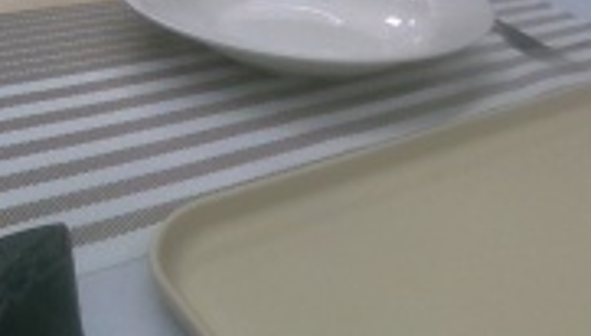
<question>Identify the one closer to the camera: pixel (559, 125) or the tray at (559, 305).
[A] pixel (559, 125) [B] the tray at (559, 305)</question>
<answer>B</answer>
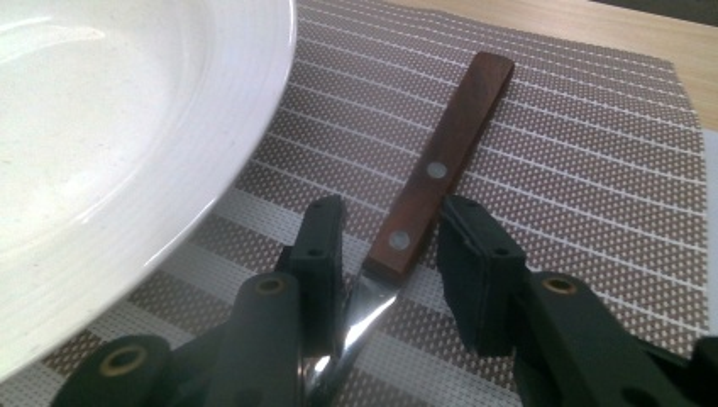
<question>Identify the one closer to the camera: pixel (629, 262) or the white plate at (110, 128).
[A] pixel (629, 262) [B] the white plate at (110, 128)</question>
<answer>A</answer>
